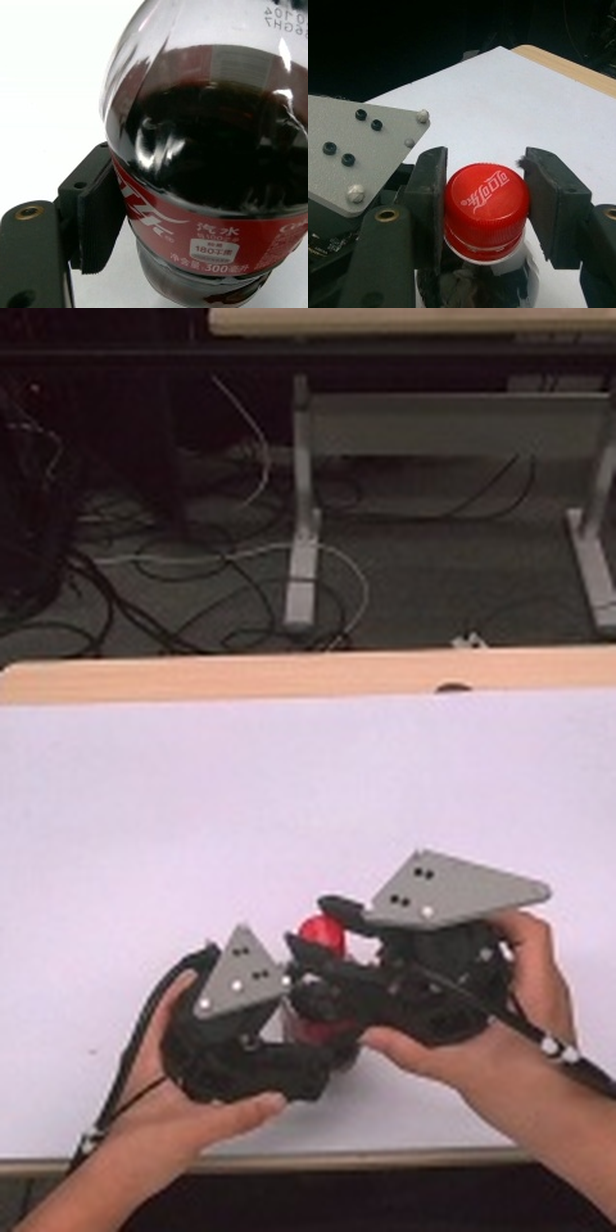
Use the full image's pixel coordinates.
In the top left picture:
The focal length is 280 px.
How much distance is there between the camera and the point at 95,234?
80 millimetres

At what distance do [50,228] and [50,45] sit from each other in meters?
0.304

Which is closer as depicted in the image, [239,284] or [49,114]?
[239,284]

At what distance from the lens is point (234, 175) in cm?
6.1

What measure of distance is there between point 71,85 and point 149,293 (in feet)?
0.674

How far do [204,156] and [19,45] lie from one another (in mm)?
330

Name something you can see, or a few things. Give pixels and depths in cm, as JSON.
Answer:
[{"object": "cola bottle", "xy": [239, 159], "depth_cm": 6.1}]

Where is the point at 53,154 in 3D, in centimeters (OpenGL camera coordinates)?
(-7.8, -0.1, -23.2)

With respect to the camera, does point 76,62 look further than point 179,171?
Yes

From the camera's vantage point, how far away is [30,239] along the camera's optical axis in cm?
6.6

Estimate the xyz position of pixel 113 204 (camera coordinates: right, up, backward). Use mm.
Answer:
(-12, -16, -90)

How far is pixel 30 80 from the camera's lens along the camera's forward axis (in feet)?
0.950

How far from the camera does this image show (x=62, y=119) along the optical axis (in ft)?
0.838

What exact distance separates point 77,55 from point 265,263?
29.8 centimetres

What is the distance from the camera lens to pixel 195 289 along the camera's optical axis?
0.097 m

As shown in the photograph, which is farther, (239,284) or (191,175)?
(239,284)

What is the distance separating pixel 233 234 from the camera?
2.54 inches

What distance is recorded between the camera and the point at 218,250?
2.78 inches
